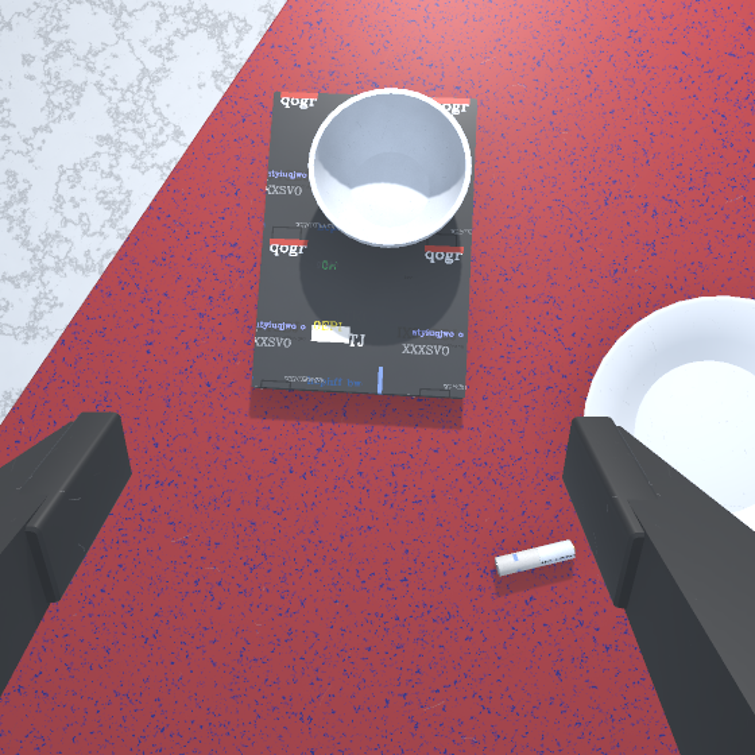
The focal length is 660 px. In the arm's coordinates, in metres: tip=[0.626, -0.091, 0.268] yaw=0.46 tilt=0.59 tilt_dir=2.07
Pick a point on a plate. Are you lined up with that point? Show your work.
Plate: pixel (689, 394)
Spot straight below the gripper: (380, 448)
Error right in the picture ≈ 0.179 m
Error up in the picture ≈ 0.033 m
Picture right, in the arm's axes = (cos(yaw), sin(yaw)) = (cos(0.46), sin(0.46)) = (0.896, 0.444)
Picture up, in the arm's axes = (-sin(yaw), cos(yaw)) = (-0.444, 0.896)
Move = error right × picture right + error up × picture up = 0.179 × (0.896, 0.444) + 0.033 × (-0.444, 0.896) = (0.146, 0.109) m
Goal = tip + move = (0.626, -0.091) + (0.146, 0.109) = (0.772, 0.018) m
Distance to move = √(0.146² + 0.109²) = 0.182 m
Lined up (within 0.02 m)? 0.182 ≥ 0.02, so no
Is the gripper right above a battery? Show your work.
Battery: pixel (535, 557)
Spot straight below the gripper: (380, 448)
Error right in the picture ≈ 0.087 m
Error up in the picture ≈ -0.060 m
Picture right, in the arm's axes = (cos(yaw), sin(yaw)) = (cos(0.46), sin(0.46)) = (0.896, 0.444)
Picture up, in the arm's axes = (-sin(yaw), cos(yaw)) = (-0.444, 0.896)
Move = error right × picture right + error up × picture up = 0.087 × (0.896, 0.444) + (-0.060) × (-0.444, 0.896) = (0.105, -0.015) m
Goal = tip + move = (0.626, -0.091) + (0.105, -0.015) = (0.731, -0.106) m
Distance to move = √(0.105² + (-0.015)²) = 0.106 m
Lined up (within 0.02 m)? 0.106 ≥ 0.02, so no
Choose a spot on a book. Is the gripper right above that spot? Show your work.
Book: pixel (353, 289)
Spot straight below the gripper: (380, 448)
Error right in the picture ≈ -0.016 m
Error up in the picture ≈ 0.093 m
Picture right, in the arm's axes = (cos(yaw), sin(yaw)) = (cos(0.46), sin(0.46)) = (0.896, 0.444)
Picture up, in the arm's axes = (-sin(yaw), cos(yaw)) = (-0.444, 0.896)
Move = error right × picture right + error up × picture up = -0.016 × (0.896, 0.444) + 0.093 × (-0.444, 0.896) = (-0.056, 0.076) m
Goal = tip + move = (0.626, -0.091) + (-0.056, 0.076) = (0.570, -0.015) m
Distance to move = √((-0.056)² + 0.076²) = 0.094 m
Lined up (within 0.02 m)? 0.094 ≥ 0.02, so no
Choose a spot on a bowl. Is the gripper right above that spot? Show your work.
Bowl: pixel (390, 167)
Spot straight below the gripper: (380, 448)
Error right in the picture ≈ 0.004 m
Error up in the picture ≈ 0.165 m
Picture right, in the arm's axes = (cos(yaw), sin(yaw)) = (cos(0.46), sin(0.46)) = (0.896, 0.444)
Picture up, in the arm's axes = (-sin(yaw), cos(yaw)) = (-0.444, 0.896)
Move = error right × picture right + error up × picture up = 0.004 × (0.896, 0.444) + 0.165 × (-0.444, 0.896) = (-0.070, 0.150) m
Goal = tip + move = (0.626, -0.091) + (-0.070, 0.150) = (0.556, 0.059) m
Distance to move = √((-0.070)² + 0.150²) = 0.166 m
Lined up (within 0.02 m)? 0.166 ≥ 0.02, so no
